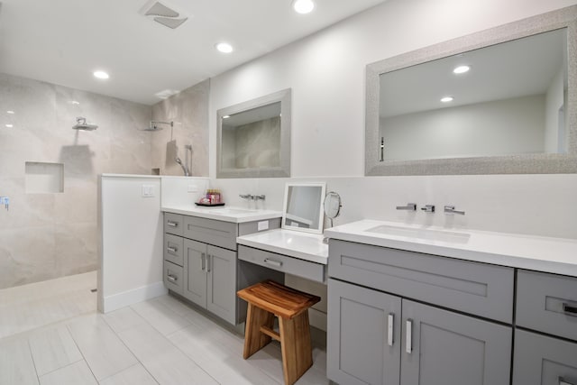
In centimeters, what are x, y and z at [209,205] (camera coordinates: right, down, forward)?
(-82, 13, 265)

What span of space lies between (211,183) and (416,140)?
7.14ft

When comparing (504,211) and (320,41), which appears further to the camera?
(320,41)

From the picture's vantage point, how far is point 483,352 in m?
0.96

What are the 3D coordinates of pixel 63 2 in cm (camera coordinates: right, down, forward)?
(-152, -129, 174)

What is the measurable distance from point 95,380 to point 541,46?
9.76 ft

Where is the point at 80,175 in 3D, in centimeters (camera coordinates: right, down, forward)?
(-264, -22, 325)

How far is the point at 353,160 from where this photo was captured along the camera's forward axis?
72.7 inches

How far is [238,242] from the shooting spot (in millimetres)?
1815

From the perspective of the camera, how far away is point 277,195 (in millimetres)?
2299

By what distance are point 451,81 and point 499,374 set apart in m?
1.44

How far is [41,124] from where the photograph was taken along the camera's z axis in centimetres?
297

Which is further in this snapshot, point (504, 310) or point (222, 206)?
point (222, 206)

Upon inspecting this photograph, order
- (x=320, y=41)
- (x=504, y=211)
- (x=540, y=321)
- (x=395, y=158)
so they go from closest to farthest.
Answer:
(x=540, y=321) → (x=504, y=211) → (x=395, y=158) → (x=320, y=41)

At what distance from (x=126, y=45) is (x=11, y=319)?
2.51 meters

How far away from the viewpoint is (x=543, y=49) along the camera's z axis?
127 cm

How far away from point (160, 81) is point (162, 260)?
2.09 metres

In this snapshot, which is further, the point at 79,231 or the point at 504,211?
the point at 79,231

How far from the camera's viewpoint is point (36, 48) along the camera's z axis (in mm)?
2305

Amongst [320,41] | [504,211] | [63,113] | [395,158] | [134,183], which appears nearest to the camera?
[504,211]

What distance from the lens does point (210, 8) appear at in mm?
1807

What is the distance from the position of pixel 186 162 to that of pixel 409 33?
2.76m

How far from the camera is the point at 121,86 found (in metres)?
3.19
